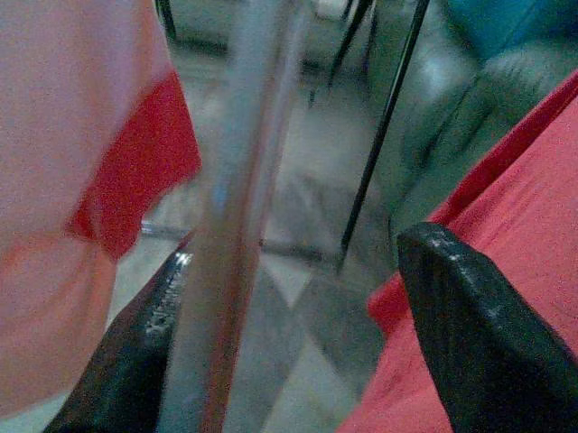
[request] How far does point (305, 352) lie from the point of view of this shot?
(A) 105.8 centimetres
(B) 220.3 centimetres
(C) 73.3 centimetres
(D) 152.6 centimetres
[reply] C
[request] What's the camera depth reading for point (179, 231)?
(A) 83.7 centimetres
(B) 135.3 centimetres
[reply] A
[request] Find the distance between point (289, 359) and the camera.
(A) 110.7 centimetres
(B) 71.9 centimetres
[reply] B
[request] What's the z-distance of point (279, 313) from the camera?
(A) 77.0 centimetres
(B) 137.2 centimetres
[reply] A
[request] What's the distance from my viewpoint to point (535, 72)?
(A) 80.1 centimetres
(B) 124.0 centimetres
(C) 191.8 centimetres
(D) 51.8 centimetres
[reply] D
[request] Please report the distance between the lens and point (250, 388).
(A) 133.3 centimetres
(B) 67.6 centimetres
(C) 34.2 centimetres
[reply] B
